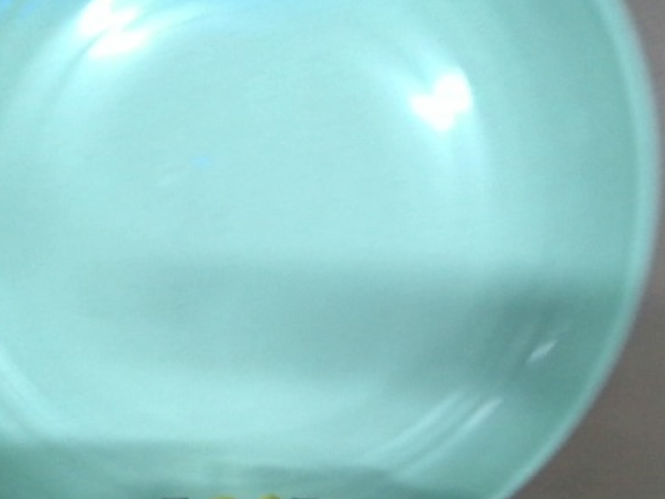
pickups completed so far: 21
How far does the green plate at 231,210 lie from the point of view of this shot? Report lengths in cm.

17.8 cm

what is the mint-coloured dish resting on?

the mint-coloured dish is on a brownish-grey surface.

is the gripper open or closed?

can't tell, its jaws aren't clearly visible

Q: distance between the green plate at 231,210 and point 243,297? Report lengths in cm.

2.4 cm

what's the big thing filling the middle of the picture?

a shiny round dish

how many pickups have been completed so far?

21 pickups have been completed so far.

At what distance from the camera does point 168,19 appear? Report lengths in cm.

16.8 cm

